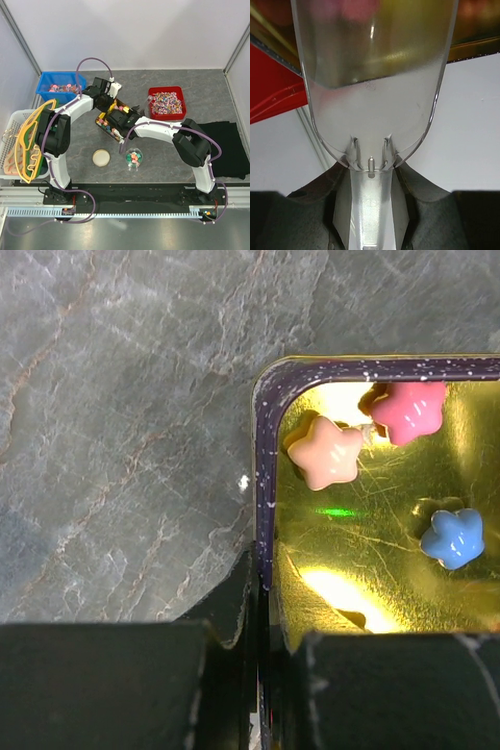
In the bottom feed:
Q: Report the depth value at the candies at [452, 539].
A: 15.0 cm
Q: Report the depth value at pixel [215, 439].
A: 18.8 cm
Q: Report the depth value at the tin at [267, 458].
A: 10.1 cm
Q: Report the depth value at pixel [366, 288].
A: 16.4 cm
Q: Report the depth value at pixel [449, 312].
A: 16.3 cm
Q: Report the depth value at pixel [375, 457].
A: 14.7 cm
